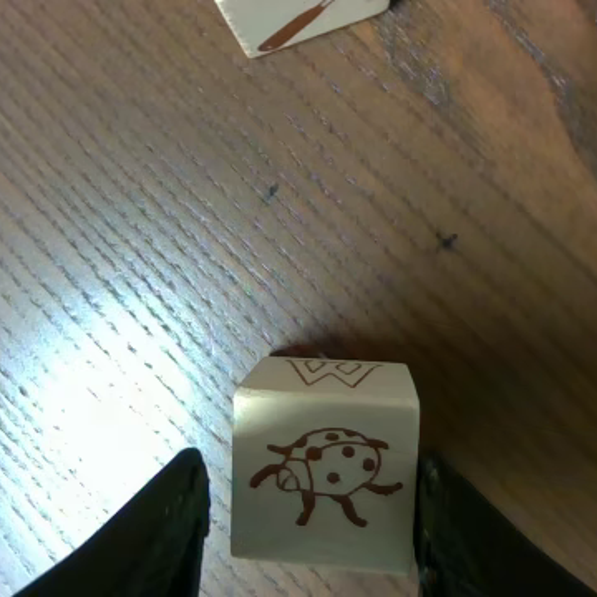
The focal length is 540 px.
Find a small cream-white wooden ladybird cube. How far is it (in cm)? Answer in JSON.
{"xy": [327, 420], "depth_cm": 8.9}
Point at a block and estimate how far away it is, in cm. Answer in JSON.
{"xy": [261, 30], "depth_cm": 10.7}
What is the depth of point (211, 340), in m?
0.120
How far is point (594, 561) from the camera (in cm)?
11.5
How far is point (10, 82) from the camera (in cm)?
12.0
